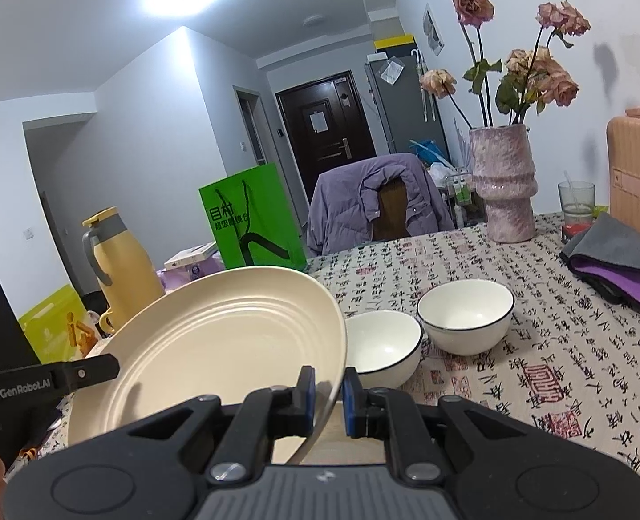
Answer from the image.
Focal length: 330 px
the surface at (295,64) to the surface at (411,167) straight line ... 424.8 cm
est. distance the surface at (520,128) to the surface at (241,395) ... 65.3 cm
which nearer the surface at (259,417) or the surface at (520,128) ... the surface at (259,417)
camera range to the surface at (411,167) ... 127.7 cm
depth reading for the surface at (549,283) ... 43.0 cm
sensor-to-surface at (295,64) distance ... 449.2 cm
